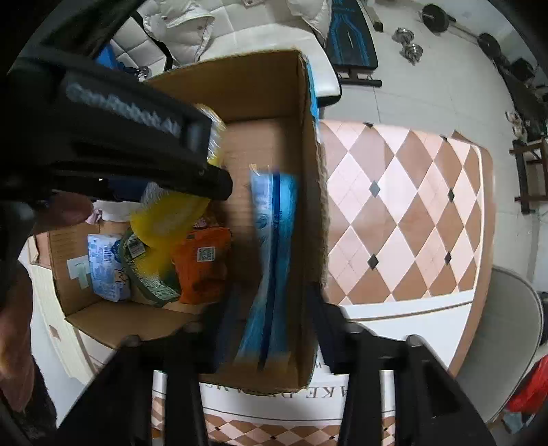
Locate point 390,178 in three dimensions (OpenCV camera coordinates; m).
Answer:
(0.136, -0.062, 0.212)

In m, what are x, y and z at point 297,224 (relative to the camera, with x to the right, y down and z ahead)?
(0.024, -0.008, 0.204)

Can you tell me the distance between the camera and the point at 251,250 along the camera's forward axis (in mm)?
225

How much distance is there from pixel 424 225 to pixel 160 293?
325 millimetres

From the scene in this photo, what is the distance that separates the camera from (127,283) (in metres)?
0.245

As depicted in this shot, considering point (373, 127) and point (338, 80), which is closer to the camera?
point (373, 127)

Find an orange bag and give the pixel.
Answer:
(202, 264)

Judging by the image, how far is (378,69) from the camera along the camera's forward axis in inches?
30.93

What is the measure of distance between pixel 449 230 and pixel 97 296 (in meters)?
0.513

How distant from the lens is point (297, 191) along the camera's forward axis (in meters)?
0.202

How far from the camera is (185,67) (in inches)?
4.38

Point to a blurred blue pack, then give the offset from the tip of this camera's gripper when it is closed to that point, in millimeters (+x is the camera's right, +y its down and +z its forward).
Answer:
[274, 257], offset (0, -14, 65)

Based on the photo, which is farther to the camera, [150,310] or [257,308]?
[150,310]

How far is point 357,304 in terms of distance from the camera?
0.232m

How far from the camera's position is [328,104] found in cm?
50.6

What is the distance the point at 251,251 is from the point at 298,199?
0.242 ft

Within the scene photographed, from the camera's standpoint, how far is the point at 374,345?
64 millimetres

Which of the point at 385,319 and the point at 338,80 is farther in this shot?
the point at 338,80

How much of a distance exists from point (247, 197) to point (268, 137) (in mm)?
68
